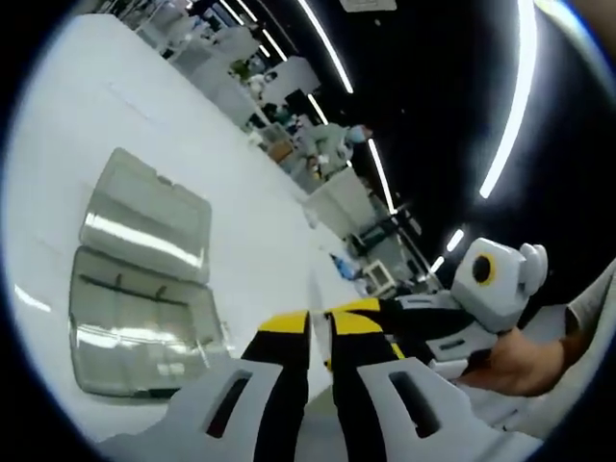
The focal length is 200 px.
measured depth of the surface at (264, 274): 0.42 meters
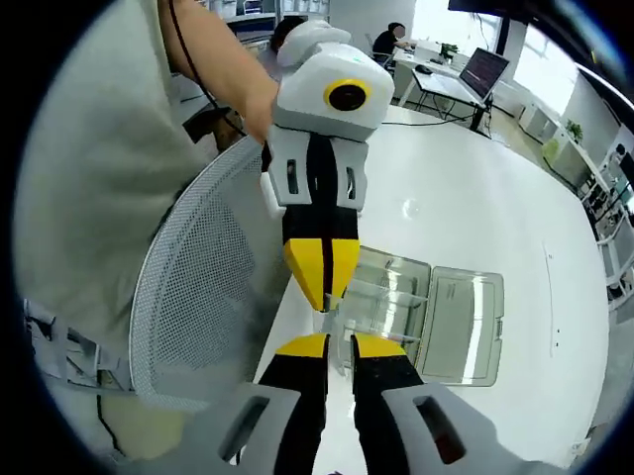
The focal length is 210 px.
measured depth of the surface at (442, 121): 0.59 meters
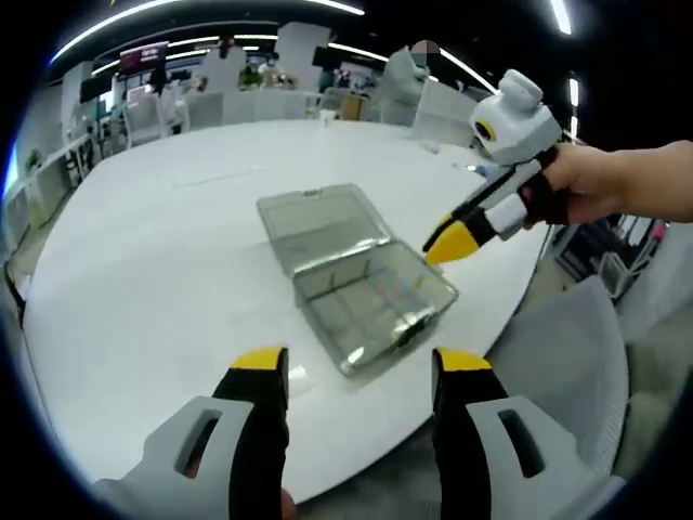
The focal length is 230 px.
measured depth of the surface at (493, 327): 0.29 meters
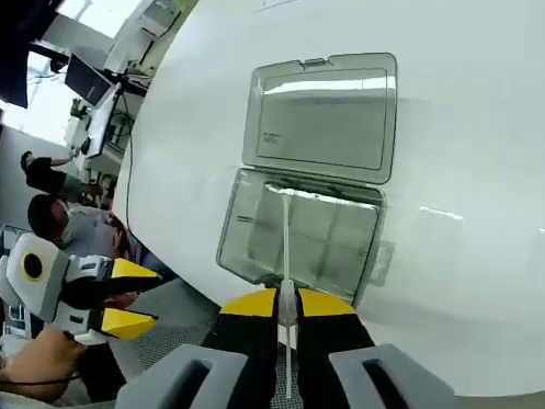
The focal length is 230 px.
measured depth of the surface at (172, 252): 0.40 meters
